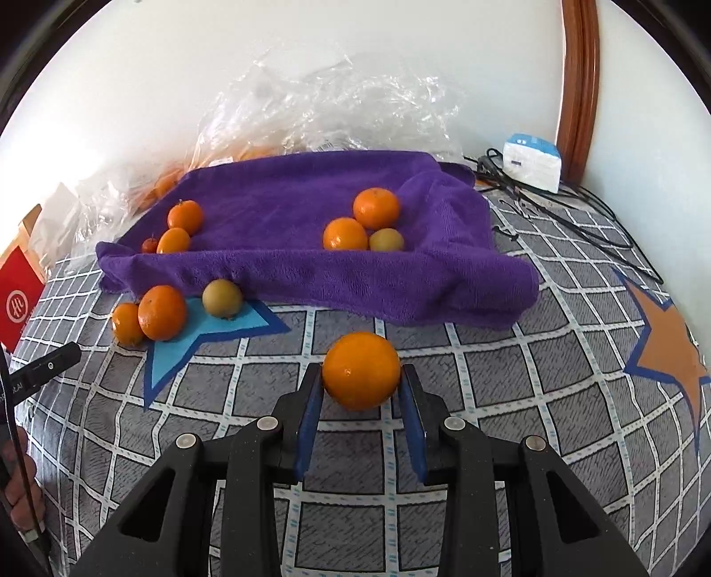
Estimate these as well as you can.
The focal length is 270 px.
Prompt: If the camera fired its flash, would the orange seen at (361, 367) catch less of that light than the small yellow fruit seen at (383, 241)?
Response: no

Prompt: If a cord tied at the lens exactly reached the small yellow fruit seen at (383, 241), would it be too short for the orange seen at (361, 367)?
Response: no

